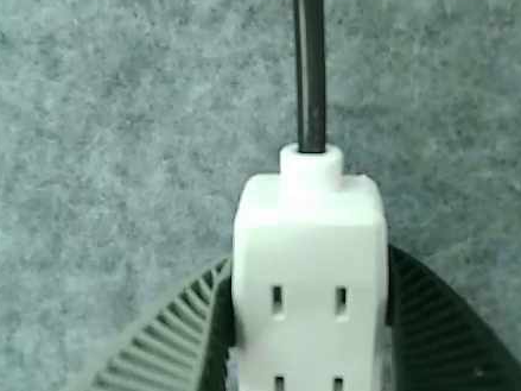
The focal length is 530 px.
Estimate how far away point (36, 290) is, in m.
0.137
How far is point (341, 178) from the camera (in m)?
0.104
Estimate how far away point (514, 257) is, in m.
0.144
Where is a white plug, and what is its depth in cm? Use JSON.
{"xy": [309, 275], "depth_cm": 10.1}
